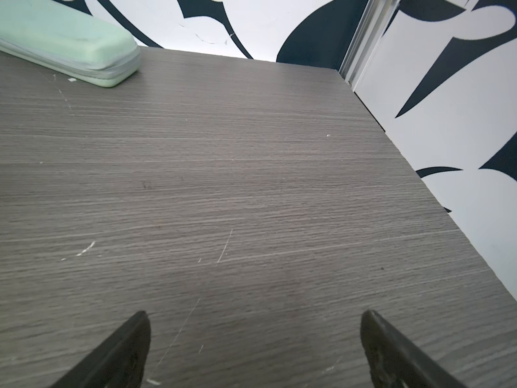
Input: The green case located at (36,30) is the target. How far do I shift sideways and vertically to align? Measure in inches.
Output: 8.8 in to the left and 5.0 in up, roughly.
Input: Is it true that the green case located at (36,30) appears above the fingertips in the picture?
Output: Yes.
